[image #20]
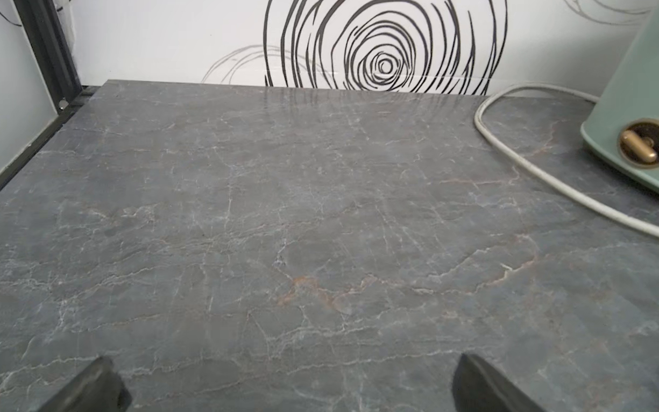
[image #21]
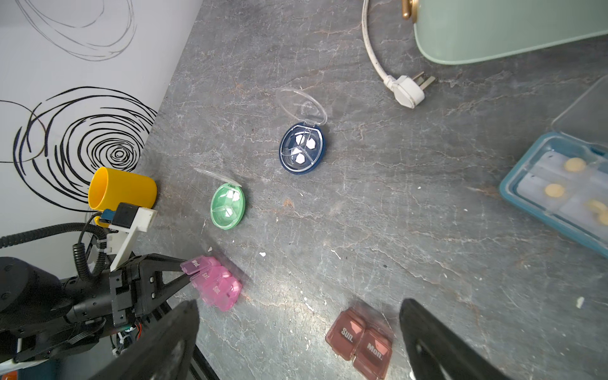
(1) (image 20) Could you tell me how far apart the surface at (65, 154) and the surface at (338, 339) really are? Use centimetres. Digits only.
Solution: 29.7
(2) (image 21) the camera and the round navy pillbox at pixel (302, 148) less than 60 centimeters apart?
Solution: Yes
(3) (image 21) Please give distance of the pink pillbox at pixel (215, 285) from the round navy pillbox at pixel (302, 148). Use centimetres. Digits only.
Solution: 23.9
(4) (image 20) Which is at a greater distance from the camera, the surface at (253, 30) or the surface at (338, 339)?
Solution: surface at (253, 30)
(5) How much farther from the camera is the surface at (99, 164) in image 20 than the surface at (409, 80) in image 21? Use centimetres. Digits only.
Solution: 7.4
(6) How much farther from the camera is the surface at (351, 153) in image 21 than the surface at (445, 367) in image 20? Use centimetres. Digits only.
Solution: 6.2
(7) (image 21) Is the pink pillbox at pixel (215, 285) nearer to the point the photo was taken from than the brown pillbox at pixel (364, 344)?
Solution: No
